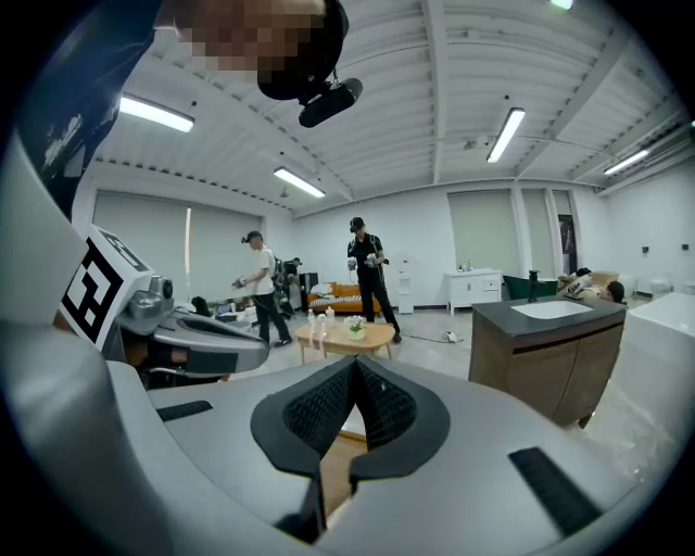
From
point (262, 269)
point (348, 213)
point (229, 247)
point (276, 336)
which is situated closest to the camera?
point (262, 269)

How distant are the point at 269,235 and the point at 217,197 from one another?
143.8cm

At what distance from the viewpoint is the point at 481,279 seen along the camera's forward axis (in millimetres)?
2527

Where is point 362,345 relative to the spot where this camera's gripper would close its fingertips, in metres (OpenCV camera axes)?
(0.058, 0.449, 1.056)

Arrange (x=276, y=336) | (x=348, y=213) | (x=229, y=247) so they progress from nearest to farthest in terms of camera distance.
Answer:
(x=276, y=336) < (x=229, y=247) < (x=348, y=213)

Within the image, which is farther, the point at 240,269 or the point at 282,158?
the point at 240,269

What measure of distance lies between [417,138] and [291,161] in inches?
75.61

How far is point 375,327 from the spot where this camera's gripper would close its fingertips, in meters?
1.458

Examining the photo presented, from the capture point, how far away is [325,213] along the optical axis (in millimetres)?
4011

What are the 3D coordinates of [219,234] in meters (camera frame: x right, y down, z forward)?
(-2.723, -0.886, 2.709)

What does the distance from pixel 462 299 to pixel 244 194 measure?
4827 mm

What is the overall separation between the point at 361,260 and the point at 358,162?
1767 millimetres

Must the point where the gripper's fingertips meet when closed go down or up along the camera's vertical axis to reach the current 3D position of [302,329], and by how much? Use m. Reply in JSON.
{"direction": "down", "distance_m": 0.471}

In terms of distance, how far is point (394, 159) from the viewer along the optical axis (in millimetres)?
2383

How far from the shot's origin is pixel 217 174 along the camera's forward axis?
2021mm

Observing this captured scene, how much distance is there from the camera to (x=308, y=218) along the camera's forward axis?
4189 millimetres

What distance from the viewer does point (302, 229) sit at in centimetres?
428.0

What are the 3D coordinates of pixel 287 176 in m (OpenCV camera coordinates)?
(-0.970, -1.451, 2.034)

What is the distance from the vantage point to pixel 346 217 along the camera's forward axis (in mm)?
3812

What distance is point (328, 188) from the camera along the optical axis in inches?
128.65

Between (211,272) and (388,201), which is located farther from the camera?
(388,201)

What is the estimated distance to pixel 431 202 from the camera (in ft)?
10.171

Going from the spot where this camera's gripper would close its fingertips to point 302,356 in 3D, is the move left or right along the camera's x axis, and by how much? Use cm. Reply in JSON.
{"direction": "left", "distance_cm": 52.7}

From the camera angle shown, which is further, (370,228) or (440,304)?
(370,228)

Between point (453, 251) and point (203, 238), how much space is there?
192.69 inches

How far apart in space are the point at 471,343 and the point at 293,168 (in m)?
3.219

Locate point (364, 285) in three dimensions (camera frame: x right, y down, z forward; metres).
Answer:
(0.121, 0.094, 2.177)
